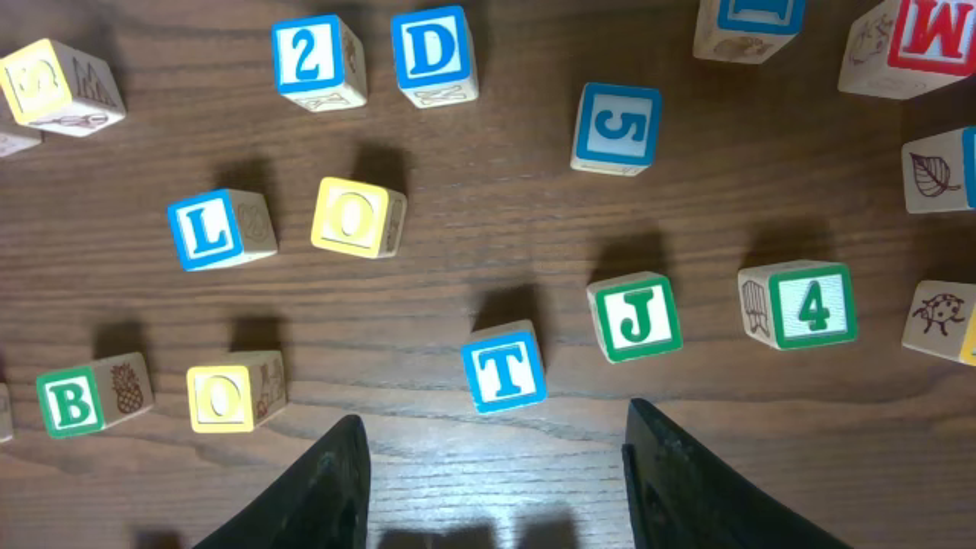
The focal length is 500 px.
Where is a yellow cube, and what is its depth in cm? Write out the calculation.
Location: (360, 211)
Opposite edges: (316, 210), (402, 227)
Apparent size = sqrt((402 - 316)^2 + (227 - 210)^2) = 88 px
Physical size ≈ 3.7 cm
Depth = focal length * physical size / apparent size = 500 * 3.7 / 88 = 21.0 cm
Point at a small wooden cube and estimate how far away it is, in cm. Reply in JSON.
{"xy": [235, 386], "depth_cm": 21.6}
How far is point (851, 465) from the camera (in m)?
0.22
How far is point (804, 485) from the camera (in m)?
0.22
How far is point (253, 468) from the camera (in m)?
0.25
